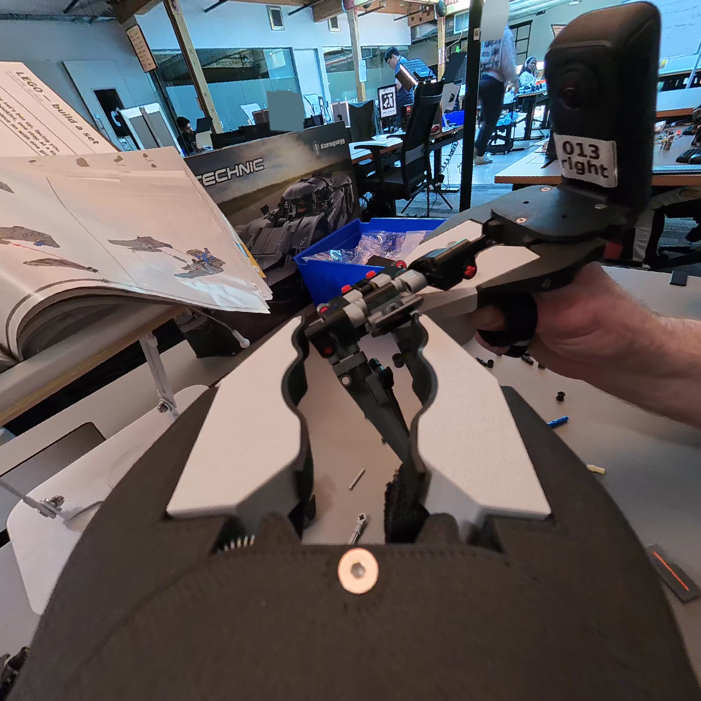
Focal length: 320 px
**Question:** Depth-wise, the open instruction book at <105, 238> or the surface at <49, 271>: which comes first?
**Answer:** the surface at <49, 271>

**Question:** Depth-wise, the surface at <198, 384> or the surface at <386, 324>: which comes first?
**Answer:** the surface at <386, 324>

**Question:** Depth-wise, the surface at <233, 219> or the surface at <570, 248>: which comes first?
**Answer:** the surface at <570, 248>

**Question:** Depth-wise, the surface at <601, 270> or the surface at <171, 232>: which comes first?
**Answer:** the surface at <601, 270>

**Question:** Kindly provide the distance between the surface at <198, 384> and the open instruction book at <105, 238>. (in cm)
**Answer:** 24.3 cm

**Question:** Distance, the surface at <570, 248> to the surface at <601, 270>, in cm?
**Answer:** 5.9 cm

